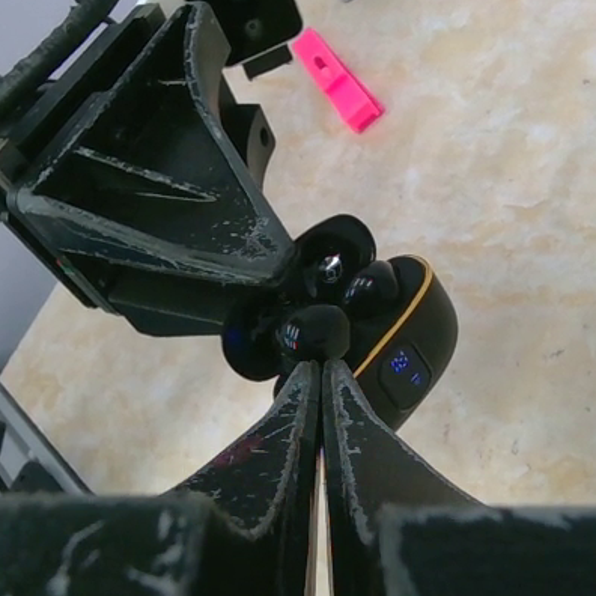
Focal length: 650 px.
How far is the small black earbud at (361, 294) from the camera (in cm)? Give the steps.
Real size ≈ 1.6 cm
Endpoints: (341, 305), (397, 277)
Apparent size = √((397 - 341)² + (305 - 277)²) = 63 px
Depth = focal length × real size / apparent size = 650 × 1.6 / 63 = 16.5 cm
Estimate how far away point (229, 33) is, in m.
0.271
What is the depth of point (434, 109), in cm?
46.5
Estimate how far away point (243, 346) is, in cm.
16.9
